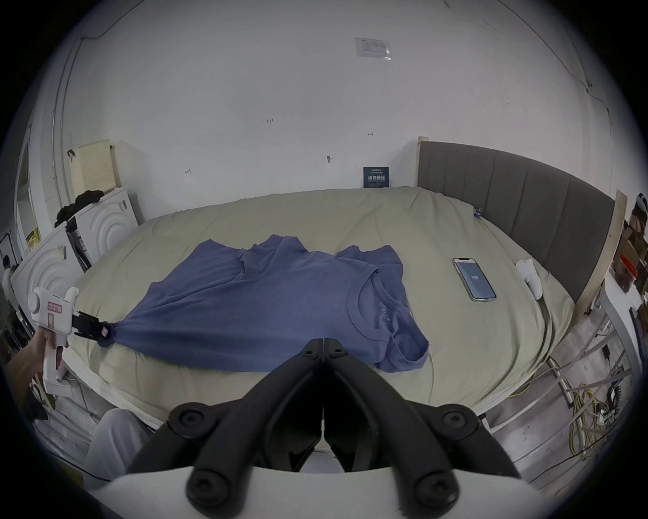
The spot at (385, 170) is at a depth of 115.8 cm.
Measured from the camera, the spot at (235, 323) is 30.2 cm away.
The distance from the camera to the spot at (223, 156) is 103.0 cm.
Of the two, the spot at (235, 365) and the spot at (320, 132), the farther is the spot at (320, 132).
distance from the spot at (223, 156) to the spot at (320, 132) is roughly 64.6 cm
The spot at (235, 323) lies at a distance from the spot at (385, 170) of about 124.9 cm.
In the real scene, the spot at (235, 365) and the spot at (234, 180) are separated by 121.5 cm, point to point.
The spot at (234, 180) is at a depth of 112.6 cm.
